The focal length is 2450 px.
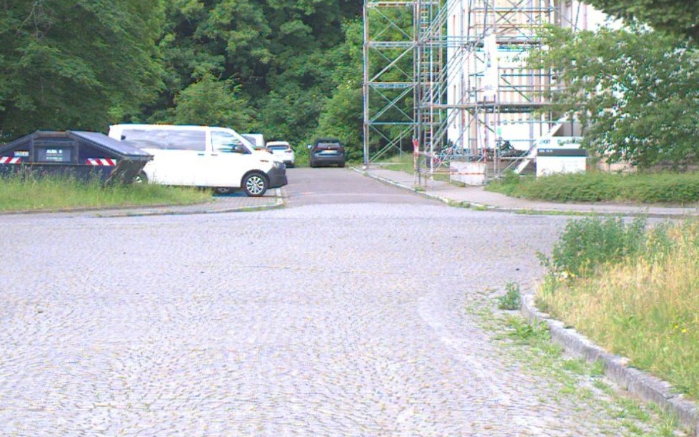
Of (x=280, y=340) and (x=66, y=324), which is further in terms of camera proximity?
(x=66, y=324)

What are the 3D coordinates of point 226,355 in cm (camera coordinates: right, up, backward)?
(-89, -99, -1781)

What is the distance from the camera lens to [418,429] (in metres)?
13.5

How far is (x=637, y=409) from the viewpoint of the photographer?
50.4 ft

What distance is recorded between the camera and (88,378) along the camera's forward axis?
52.8ft

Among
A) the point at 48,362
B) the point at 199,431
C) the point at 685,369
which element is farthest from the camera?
the point at 48,362

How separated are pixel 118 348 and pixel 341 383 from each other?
3408 mm

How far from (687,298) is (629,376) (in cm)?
250

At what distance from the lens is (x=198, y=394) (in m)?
15.0

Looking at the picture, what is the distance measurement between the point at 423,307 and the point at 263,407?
9422mm

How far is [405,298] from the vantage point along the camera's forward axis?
24808mm

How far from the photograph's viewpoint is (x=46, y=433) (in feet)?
42.1

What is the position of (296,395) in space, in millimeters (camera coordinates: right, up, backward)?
(-324, -1080, -15056)

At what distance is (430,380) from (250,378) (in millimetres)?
1207

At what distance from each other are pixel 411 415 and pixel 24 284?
43.1 feet

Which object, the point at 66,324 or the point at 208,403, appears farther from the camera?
the point at 66,324

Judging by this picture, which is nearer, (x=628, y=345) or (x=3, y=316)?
(x=628, y=345)

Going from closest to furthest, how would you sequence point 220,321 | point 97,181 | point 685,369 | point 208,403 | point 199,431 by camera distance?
point 199,431 < point 208,403 < point 685,369 < point 220,321 < point 97,181

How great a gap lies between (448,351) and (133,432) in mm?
5935

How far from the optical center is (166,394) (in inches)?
591

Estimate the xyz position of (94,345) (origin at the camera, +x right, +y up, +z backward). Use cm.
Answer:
(-200, -99, -1912)

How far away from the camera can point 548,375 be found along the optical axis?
56.8 feet

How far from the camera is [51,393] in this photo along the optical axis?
15.1 metres
